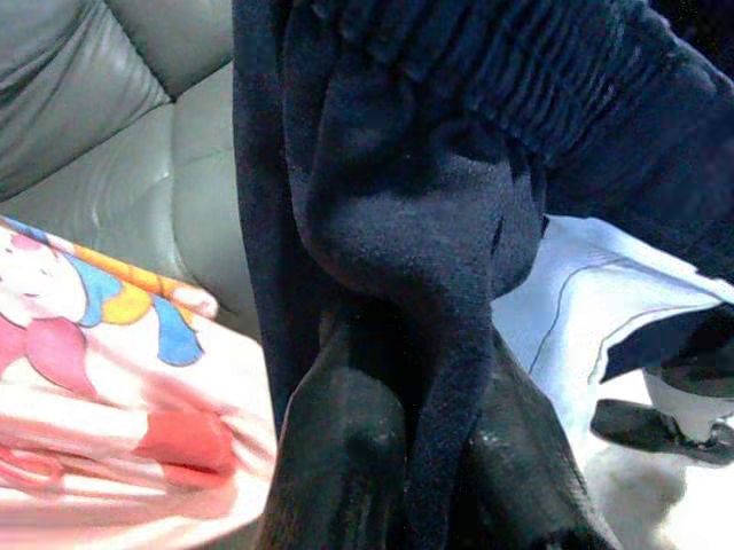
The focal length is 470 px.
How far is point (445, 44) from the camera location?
0.066 m

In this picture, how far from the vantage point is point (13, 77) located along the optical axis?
0.821m

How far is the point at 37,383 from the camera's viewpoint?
1.304 feet

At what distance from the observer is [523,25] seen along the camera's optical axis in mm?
68

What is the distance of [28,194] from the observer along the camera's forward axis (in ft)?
2.871

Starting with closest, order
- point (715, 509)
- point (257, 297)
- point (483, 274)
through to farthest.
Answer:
point (483, 274)
point (257, 297)
point (715, 509)

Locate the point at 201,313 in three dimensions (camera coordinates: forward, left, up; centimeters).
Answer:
(55.3, 20.1, -4.6)

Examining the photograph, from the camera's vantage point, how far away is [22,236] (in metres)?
0.399

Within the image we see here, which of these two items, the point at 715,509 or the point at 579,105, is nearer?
the point at 579,105

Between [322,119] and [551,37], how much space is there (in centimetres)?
3.7

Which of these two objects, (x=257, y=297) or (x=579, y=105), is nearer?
(x=579, y=105)

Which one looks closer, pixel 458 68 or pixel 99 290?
pixel 458 68

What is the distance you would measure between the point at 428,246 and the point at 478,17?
0.110 ft

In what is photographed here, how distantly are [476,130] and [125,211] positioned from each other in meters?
0.748

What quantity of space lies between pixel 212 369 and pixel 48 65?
71.1 centimetres

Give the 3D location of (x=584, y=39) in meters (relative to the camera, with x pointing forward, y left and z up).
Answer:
(0.073, -0.034, 0.037)

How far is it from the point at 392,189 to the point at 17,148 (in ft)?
3.454

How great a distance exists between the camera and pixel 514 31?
68 mm

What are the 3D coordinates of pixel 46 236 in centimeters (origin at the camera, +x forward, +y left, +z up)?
(41.8, 29.3, 3.5)

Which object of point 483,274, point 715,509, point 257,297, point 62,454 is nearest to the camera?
point 483,274

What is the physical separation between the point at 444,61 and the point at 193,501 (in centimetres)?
54.1

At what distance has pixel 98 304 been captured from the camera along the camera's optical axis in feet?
1.443

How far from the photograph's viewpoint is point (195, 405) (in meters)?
0.494
